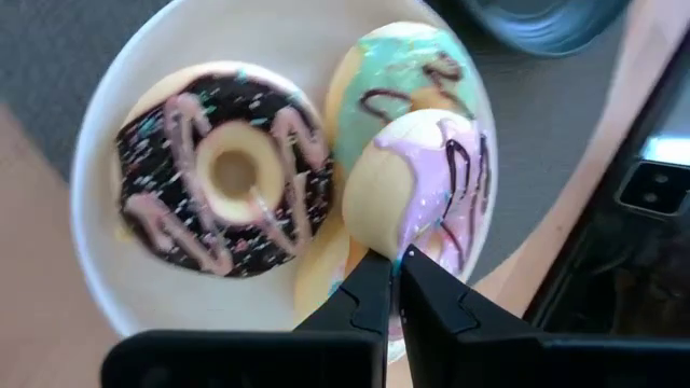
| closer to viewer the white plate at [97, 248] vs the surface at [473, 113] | The white plate at [97, 248] |
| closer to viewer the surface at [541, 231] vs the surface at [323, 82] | The surface at [323, 82] |
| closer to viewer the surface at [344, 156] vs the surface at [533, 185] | The surface at [344, 156] |
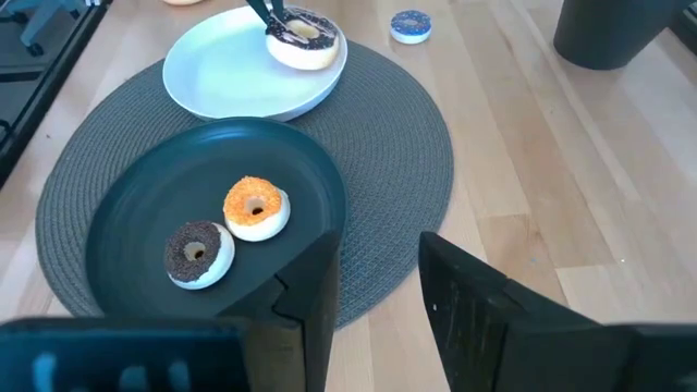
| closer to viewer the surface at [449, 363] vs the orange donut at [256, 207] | The surface at [449, 363] |
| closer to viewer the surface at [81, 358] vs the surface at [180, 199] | The surface at [81, 358] |
